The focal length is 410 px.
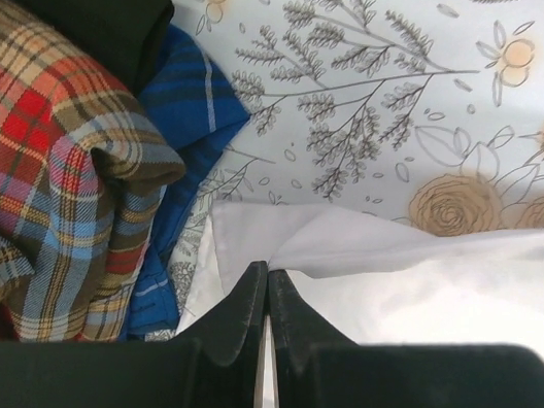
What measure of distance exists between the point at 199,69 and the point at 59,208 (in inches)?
3.76

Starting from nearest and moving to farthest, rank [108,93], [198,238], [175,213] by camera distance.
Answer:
[108,93] → [175,213] → [198,238]

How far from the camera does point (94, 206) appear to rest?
0.15m

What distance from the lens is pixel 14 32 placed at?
15.1 cm

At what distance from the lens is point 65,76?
5.60 inches

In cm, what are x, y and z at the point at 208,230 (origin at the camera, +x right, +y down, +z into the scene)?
(-3.7, 1.6, 23.8)

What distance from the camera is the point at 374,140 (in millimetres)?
193

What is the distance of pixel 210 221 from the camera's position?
0.24 meters

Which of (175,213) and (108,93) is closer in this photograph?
(108,93)

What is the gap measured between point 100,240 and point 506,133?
17.5 centimetres

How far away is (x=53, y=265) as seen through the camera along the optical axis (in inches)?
6.47

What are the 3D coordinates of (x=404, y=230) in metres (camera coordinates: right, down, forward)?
(0.064, 0.013, 0.193)

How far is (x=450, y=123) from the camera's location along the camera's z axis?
0.18 meters

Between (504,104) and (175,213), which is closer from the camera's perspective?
(504,104)

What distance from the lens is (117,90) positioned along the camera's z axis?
0.15 metres

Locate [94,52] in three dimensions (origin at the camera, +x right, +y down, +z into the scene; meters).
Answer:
(-0.077, -0.065, 0.176)

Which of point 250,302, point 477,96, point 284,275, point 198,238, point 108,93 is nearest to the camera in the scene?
point 250,302

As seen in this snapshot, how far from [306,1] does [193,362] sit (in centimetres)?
18.9

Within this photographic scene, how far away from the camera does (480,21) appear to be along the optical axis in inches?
6.53

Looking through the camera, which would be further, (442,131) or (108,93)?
(442,131)

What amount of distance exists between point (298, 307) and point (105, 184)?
0.09 metres

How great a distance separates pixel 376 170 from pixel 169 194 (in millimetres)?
108

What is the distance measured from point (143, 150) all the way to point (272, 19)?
96 mm
